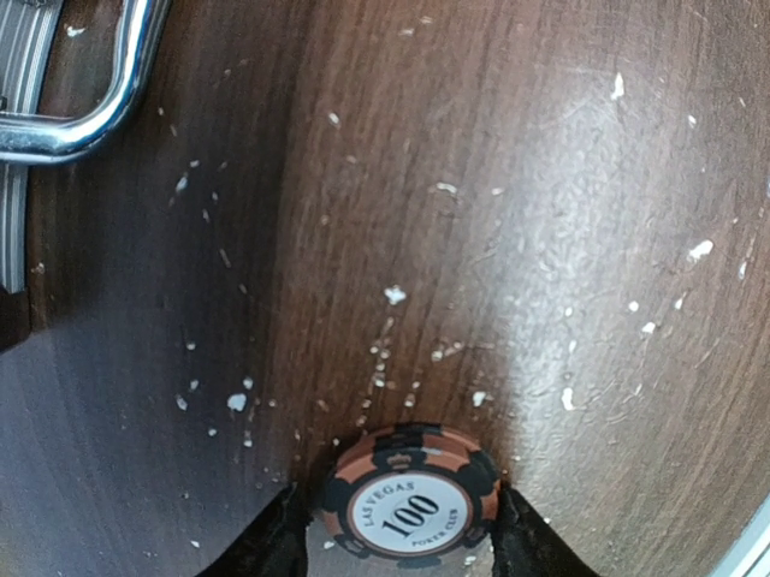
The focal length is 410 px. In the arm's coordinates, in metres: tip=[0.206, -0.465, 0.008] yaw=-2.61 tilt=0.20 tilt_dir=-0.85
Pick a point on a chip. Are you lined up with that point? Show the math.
Chip: at (410, 495)
Going straight down, the gripper lands at: (400, 510)
Offset right in the image ~ 0.003 m
Offset up in the image ~ 0.015 m
Image right, in the arm's axes = (cos(yaw), sin(yaw)) = (cos(-2.61), sin(-2.61)) = (-0.862, -0.507)
Image up, in the arm's axes = (-sin(yaw), cos(yaw)) = (0.507, -0.862)
Move = offset right * image right + offset up * image up = 0.003 * (-0.862, -0.507) + 0.015 * (0.507, -0.862) = (0.005, -0.014) m
Target = tip + move = (0.206, -0.465) + (0.005, -0.014) = (0.211, -0.479) m
Length of the move = sqrt(0.005**2 + (-0.014)**2) = 0.015 m
Lined up (within 0.02 m)? 0.015 < 0.02, so yes
